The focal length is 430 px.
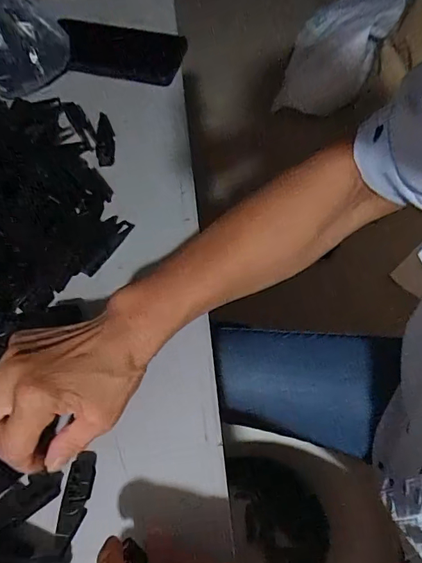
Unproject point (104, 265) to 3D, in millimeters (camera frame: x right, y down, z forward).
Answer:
(-98, -9, 405)

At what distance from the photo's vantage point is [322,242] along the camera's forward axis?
0.355 m

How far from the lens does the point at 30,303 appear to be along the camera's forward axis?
0.370 meters

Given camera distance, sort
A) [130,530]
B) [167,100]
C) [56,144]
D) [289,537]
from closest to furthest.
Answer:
[130,530]
[56,144]
[167,100]
[289,537]

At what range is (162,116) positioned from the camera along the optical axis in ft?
1.763

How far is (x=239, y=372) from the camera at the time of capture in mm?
428

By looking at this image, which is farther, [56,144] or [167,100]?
[167,100]

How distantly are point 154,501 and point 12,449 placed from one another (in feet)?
0.340

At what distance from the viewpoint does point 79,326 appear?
28.9 cm

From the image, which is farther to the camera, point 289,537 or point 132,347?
point 289,537

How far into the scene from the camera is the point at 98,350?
0.269 metres

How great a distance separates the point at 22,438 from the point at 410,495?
27.8 centimetres

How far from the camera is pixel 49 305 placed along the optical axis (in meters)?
0.376

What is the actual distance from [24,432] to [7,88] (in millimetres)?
407

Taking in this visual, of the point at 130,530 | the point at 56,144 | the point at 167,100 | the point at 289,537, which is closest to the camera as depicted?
the point at 130,530

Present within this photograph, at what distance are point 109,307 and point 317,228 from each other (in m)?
0.162

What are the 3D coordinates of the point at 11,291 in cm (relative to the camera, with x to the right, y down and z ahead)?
(-16.7, 1.2, 36.5)

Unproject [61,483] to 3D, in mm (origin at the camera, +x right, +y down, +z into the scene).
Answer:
(-107, 144, 283)

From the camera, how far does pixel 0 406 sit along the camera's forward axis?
253mm

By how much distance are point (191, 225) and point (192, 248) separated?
11.4cm

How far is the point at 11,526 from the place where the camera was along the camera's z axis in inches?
10.19

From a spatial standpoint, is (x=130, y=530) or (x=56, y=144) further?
(x=56, y=144)

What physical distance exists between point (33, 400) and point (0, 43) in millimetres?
403
